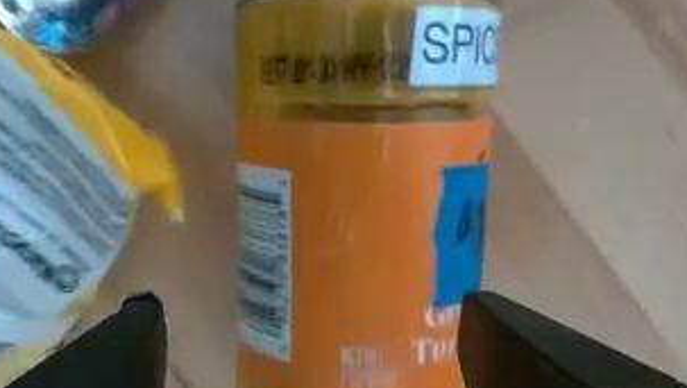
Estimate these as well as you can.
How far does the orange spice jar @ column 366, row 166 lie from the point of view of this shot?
Depth: 118 mm.

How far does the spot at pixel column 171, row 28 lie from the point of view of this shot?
Depth: 157 mm.

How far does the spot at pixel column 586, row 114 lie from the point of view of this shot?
Depth: 164 mm.

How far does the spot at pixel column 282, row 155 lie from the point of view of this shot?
Depth: 122 mm.

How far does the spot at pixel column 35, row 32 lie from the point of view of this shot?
Depth: 135 mm.

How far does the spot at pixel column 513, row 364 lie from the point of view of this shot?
Depth: 100 mm.

